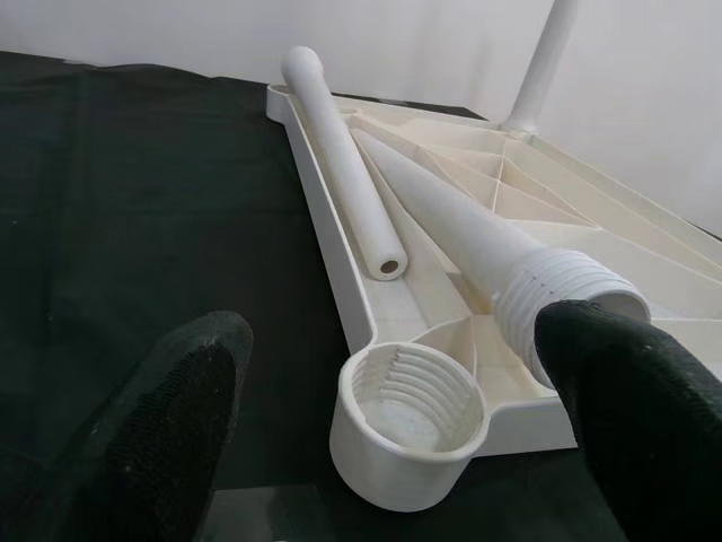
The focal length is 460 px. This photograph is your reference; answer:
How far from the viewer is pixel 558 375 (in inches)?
3.61

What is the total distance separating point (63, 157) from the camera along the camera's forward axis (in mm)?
361

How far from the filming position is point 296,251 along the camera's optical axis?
0.31 m

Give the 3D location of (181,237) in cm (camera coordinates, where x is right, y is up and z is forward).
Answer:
(-11.9, 2.1, 29.8)

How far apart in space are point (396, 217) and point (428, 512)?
18.8 centimetres

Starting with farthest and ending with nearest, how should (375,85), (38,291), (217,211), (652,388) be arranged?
1. (375,85)
2. (217,211)
3. (38,291)
4. (652,388)

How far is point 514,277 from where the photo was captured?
184 mm

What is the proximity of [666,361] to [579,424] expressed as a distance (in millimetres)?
22

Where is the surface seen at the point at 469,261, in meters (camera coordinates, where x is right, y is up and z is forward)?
(0.052, 0.004, 0.226)

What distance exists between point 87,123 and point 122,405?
18.09 inches

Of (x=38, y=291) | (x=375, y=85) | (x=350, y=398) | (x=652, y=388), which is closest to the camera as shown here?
(x=652, y=388)

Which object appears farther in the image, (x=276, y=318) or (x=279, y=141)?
(x=279, y=141)

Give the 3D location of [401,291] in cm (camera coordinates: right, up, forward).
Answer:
(2.2, -1.3, 27.9)

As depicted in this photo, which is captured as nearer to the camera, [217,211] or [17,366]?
[17,366]

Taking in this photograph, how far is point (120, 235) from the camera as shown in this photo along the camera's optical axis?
0.935 ft

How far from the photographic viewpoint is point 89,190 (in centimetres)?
32.4

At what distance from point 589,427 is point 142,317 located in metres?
0.21

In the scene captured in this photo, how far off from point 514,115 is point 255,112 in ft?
1.04

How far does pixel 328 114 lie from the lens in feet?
1.37

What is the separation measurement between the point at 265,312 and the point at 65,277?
0.11m

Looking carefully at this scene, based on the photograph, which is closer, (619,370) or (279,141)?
(619,370)

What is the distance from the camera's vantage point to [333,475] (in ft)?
0.59

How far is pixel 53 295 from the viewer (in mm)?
229
